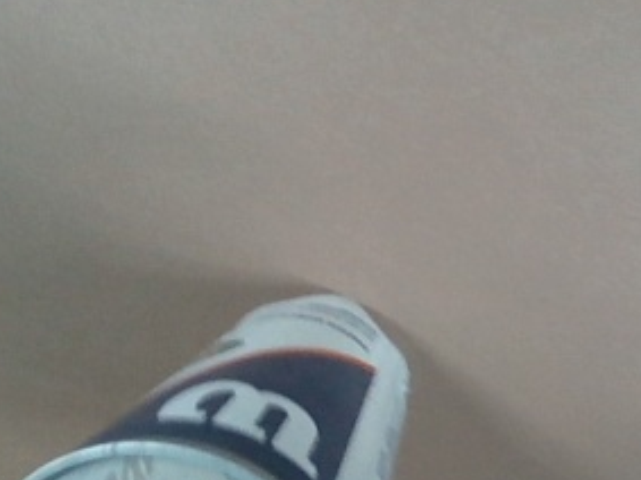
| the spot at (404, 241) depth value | 14.0 inches. |
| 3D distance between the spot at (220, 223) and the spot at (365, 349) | 3.8 inches. |
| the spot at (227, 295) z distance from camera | 14.5 inches. |
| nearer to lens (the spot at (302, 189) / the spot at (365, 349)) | The spot at (365, 349). |
